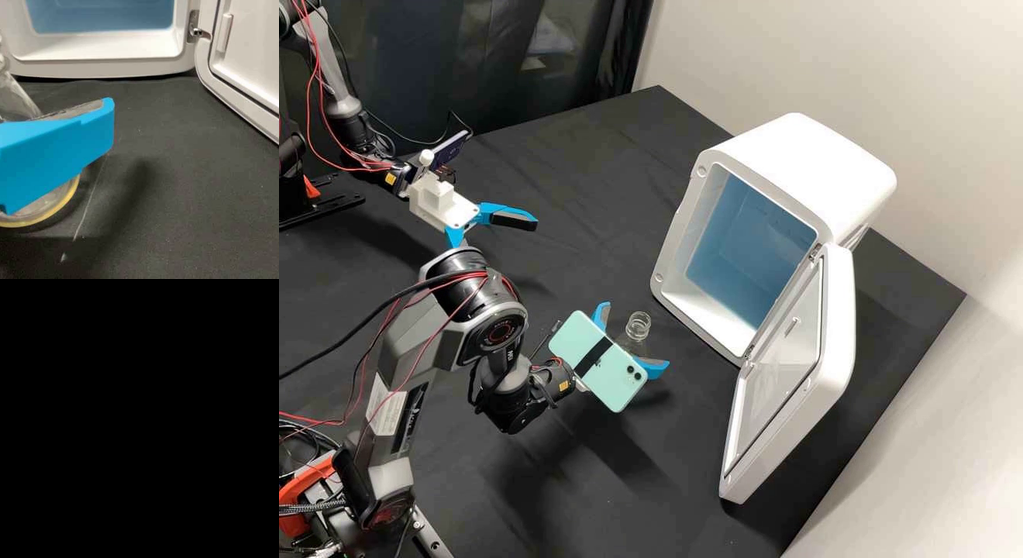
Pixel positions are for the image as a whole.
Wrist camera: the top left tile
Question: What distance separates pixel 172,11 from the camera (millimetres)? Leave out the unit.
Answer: 392

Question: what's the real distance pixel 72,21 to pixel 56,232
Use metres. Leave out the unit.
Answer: 0.346

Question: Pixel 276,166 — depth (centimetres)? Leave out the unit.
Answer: 23.5

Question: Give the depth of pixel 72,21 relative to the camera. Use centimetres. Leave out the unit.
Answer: 41.3

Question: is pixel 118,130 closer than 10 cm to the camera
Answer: No

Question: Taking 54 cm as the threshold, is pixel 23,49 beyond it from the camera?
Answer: No

